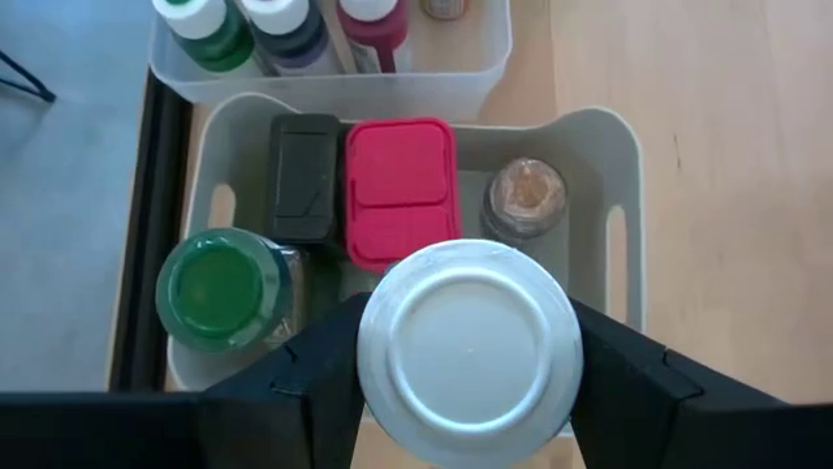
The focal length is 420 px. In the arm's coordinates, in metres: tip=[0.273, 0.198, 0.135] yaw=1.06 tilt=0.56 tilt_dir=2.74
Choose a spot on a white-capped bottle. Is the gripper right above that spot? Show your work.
White-capped bottle: pixel (469, 341)
Spot straight below the gripper: (459, 312)
Offset right in the image ~ 0.001 m
Offset up in the image ~ -0.006 m
Image right, in the arm's axes = (cos(yaw), sin(yaw)) = (cos(1.06), sin(1.06)) = (0.489, 0.872)
Image up, in the arm's axes = (-sin(yaw), cos(yaw)) = (-0.872, 0.489)
Move = offset right * image right + offset up * image up = 0.001 * (0.489, 0.872) + (-0.006) * (-0.872, 0.489) = (0.006, -0.002) m
Target = tip + move = (0.273, 0.198) + (0.006, -0.002) = (0.279, 0.196) m
Length of the move = sqrt(0.006**2 + (-0.002)**2) = 0.006 m
Lined up (within 0.02 m)? 0.006 < 0.02, so yes
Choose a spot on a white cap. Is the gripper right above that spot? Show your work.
White cap: pixel (392, 392)
Spot straight below the gripper: (459, 312)
Offset right in the image ~ -0.014 m
Offset up in the image ~ -0.016 m
Image right, in the arm's axes = (cos(yaw), sin(yaw)) = (cos(1.06), sin(1.06)) = (0.489, 0.872)
Image up, in the arm's axes = (-sin(yaw), cos(yaw)) = (-0.872, 0.489)
Move = offset right * image right + offset up * image up = -0.014 * (0.489, 0.872) + (-0.016) * (-0.872, 0.489) = (0.007, -0.020) m
Target = tip + move = (0.273, 0.198) + (0.007, -0.020) = (0.280, 0.178) m
Length of the move = sqrt(0.007**2 + (-0.020)**2) = 0.021 m
Lined up (within 0.02 m)? 0.021 >= 0.02, so no
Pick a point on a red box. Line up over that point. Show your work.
Red box: pixel (400, 176)
Spot straight below the gripper: (459, 312)
Offset right in the image ~ -0.022 m
Offset up in the image ~ 0.058 m
Image right, in the arm's axes = (cos(yaw), sin(yaw)) = (cos(1.06), sin(1.06)) = (0.489, 0.872)
Image up, in the arm's axes = (-sin(yaw), cos(yaw)) = (-0.872, 0.489)
Move = offset right * image right + offset up * image up = -0.022 * (0.489, 0.872) + 0.058 * (-0.872, 0.489) = (-0.061, 0.009) m
Target = tip + move = (0.273, 0.198) + (-0.061, 0.009) = (0.212, 0.207) m
Length of the move = sqrt((-0.061)**2 + 0.009**2) = 0.062 m
Lined up before the move (within 0.02 m)? 0.062 >= 0.02, so no
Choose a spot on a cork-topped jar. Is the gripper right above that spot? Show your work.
Cork-topped jar: pixel (523, 201)
Spot straight below the gripper: (459, 312)
Offset right in the image ~ 0.032 m
Offset up in the image ~ 0.055 m
Image right, in the arm's axes = (cos(yaw), sin(yaw)) = (cos(1.06), sin(1.06)) = (0.489, 0.872)
Image up, in the arm's axes = (-sin(yaw), cos(yaw)) = (-0.872, 0.489)
Move = offset right * image right + offset up * image up = 0.032 * (0.489, 0.872) + 0.055 * (-0.872, 0.489) = (-0.032, 0.055) m
Target = tip + move = (0.273, 0.198) + (-0.032, 0.055) = (0.241, 0.253) m
Length of the move = sqrt((-0.032)**2 + 0.055**2) = 0.064 m
Lined up (within 0.02 m)? 0.064 >= 0.02, so no
